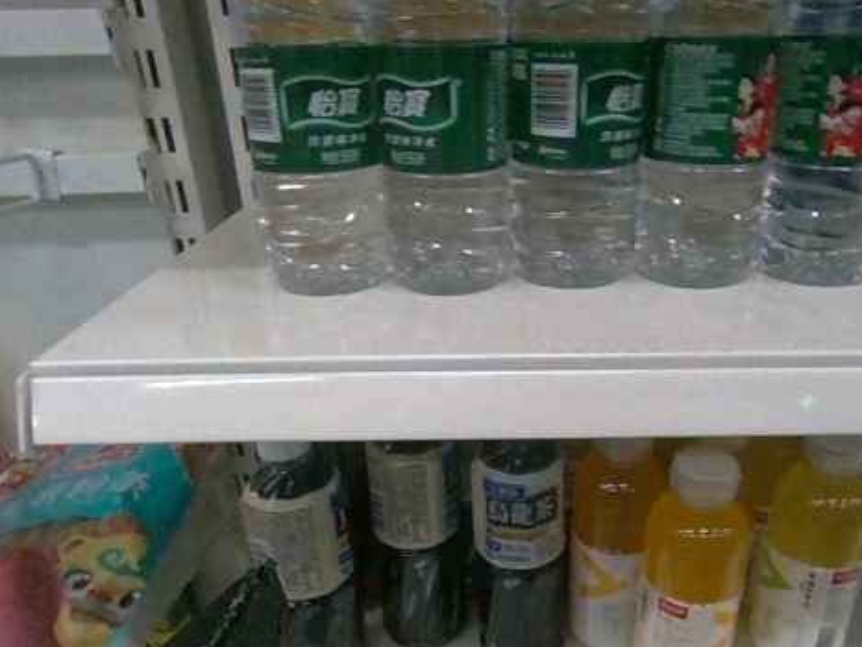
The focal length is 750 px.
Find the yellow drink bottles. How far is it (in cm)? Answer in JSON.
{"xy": [694, 570], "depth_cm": 45.2}
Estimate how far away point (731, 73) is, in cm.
32.9
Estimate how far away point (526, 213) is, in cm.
37.7
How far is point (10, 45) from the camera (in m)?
0.54
